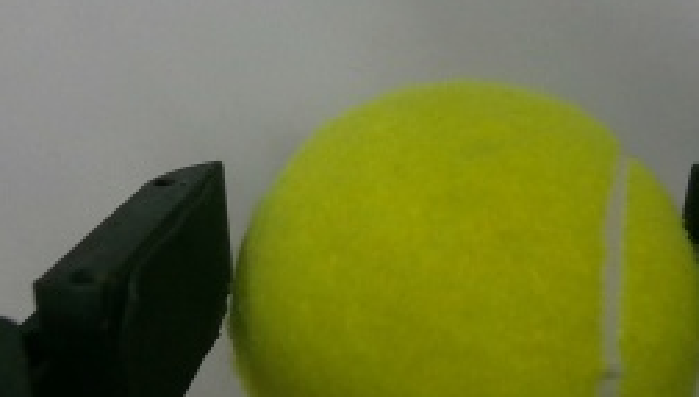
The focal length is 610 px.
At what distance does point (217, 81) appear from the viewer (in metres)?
0.13

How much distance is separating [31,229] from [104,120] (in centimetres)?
2.6

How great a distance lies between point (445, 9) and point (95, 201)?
0.09 meters

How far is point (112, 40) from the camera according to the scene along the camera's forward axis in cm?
13.5

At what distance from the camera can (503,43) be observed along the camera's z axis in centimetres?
12.9

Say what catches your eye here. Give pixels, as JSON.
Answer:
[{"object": "tennis ball", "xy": [470, 287]}]

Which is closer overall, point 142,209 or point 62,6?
point 142,209

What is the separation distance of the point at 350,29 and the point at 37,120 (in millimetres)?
70

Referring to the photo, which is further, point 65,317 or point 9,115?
point 9,115

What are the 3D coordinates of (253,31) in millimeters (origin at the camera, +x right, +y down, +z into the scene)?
(-21, -37, 133)

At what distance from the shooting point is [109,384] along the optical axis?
0.07m

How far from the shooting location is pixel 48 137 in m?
0.13

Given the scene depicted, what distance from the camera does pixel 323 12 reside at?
13.2 centimetres

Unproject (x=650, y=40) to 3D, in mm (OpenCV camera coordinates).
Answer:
(67, -35, 127)

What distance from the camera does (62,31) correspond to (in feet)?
0.44

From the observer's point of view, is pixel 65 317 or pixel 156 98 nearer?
pixel 65 317

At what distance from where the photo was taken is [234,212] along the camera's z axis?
119mm

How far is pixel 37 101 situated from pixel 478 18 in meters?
0.10
